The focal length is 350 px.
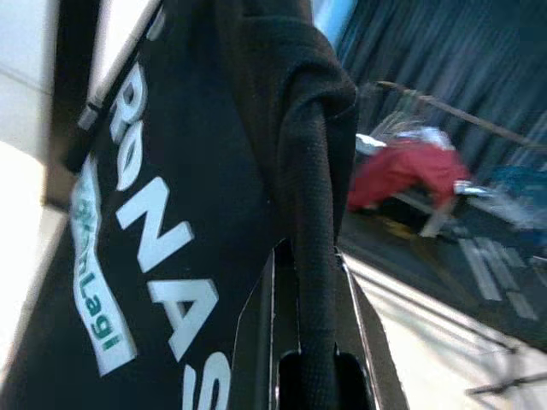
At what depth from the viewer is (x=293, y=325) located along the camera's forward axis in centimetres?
6.7

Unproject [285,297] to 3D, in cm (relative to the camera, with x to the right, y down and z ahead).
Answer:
(0.2, 1.9, 7.2)

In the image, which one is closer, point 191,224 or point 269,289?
point 269,289

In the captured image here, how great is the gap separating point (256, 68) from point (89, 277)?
21.7 cm

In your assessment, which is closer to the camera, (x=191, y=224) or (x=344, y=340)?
(x=344, y=340)

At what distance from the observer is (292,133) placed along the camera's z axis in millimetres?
80

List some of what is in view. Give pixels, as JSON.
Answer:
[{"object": "shirt", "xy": [153, 256]}]

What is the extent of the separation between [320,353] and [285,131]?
4.9cm

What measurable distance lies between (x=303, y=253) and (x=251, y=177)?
0.189ft

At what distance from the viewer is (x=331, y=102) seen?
0.282 feet

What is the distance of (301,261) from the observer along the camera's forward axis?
0.232 feet

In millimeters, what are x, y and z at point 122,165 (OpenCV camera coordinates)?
(-114, -29, 254)

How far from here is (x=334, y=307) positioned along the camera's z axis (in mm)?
69

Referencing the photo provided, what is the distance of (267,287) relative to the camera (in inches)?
2.91

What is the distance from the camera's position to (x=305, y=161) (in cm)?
7.7

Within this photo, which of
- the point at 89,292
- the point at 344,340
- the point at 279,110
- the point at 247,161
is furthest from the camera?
the point at 89,292

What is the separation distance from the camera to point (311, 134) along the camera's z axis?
0.079 meters
